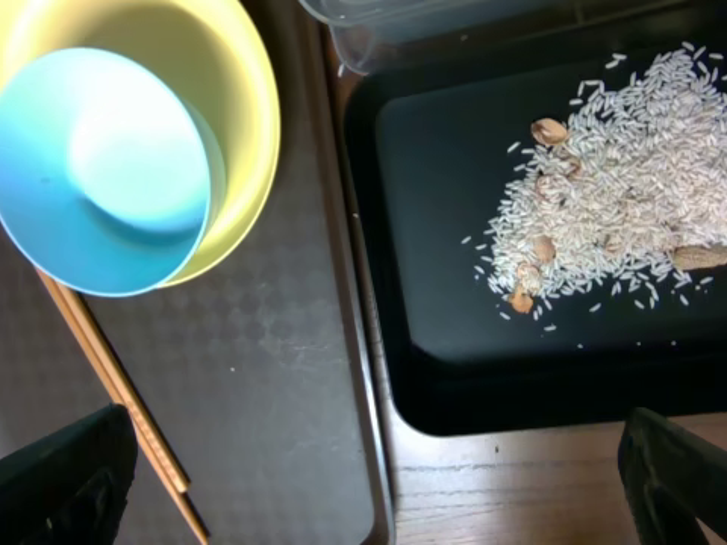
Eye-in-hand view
14 centimetres: is the point at (50, 56) farther than that from the camera?
(1) No (2) Yes
(2)
Find the depth of the point at (629, 329).
(1) 99.6 centimetres (2) 27.0 centimetres (3) 51.9 centimetres
(2)
I'm wondering how far the point at (482, 84) is from the point at (564, 177).
(1) 44.8 centimetres (2) 12.3 centimetres (3) 6.4 centimetres (4) 23.5 centimetres
(3)
How far back from the lens is the point at (482, 84)?
(1) 25.1 centimetres (2) 11.8 centimetres
(1)
I'm trying to tell which is farther from the camera, the point at (564, 177) or the point at (37, 327).
(1) the point at (37, 327) (2) the point at (564, 177)
(1)
What's the distance from my viewpoint to the point at (315, 498)?
(1) 53.1 centimetres (2) 32.8 centimetres
(2)
Quick one: depth of the point at (332, 209)?
(1) 59.0 centimetres (2) 27.8 centimetres (3) 6.1 centimetres (4) 13.0 centimetres
(2)
